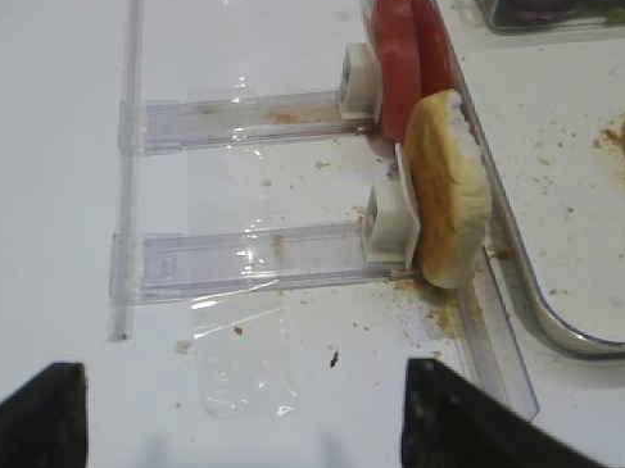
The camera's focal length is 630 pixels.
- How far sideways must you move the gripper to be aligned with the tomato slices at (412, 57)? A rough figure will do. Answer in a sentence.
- To be in line with the tomato slices at (412, 57), the fingertips should slide 9 centimetres to the right.
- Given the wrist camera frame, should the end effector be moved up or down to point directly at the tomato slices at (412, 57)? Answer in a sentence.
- In the wrist camera image, pointing straight at the tomato slices at (412, 57) requires the gripper to move up.
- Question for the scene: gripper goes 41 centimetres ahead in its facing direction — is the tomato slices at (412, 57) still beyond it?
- No.
